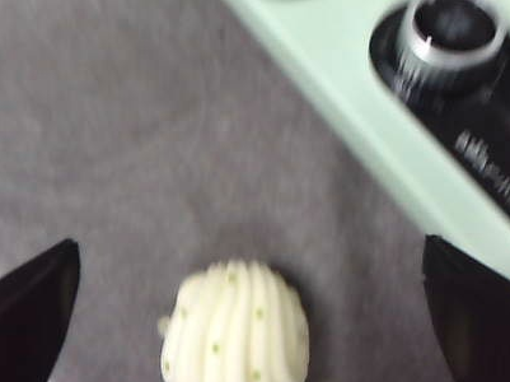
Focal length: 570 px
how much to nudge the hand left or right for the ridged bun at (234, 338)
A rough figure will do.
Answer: left 6 millimetres
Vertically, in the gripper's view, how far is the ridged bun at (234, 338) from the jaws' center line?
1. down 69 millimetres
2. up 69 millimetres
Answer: 1.
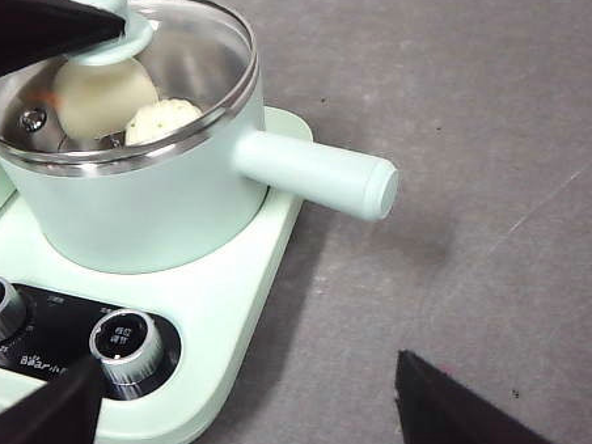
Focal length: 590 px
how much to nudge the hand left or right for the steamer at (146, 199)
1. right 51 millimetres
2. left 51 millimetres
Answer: 2.
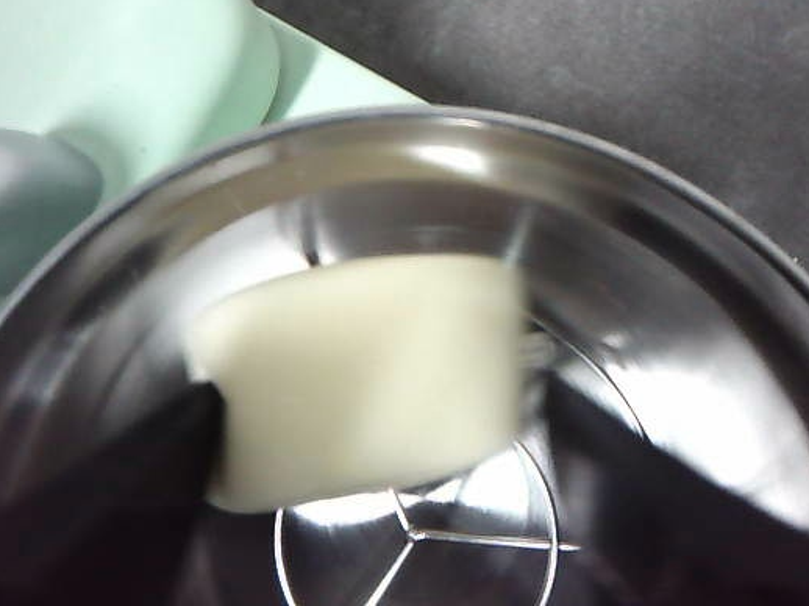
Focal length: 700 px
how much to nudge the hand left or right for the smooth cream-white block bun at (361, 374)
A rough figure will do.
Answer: left 4 millimetres
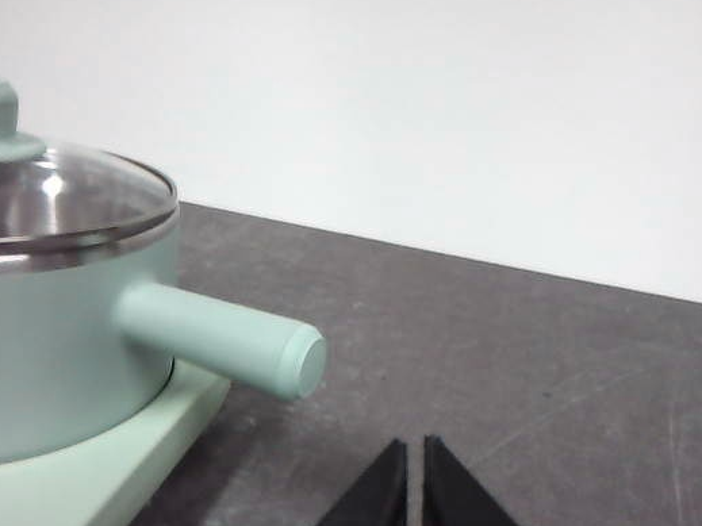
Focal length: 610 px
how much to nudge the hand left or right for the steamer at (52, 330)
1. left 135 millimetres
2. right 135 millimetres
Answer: 1.
